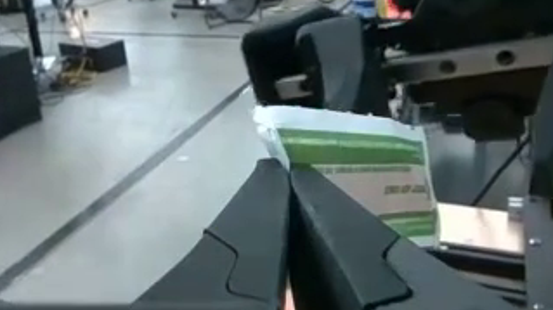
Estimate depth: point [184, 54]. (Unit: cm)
469.0 centimetres
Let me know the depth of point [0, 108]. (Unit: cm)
322.0 centimetres
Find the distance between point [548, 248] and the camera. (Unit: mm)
582 millimetres
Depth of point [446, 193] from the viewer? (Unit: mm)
2273 millimetres
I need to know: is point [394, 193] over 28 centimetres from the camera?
no
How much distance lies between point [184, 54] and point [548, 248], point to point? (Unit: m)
4.345 metres
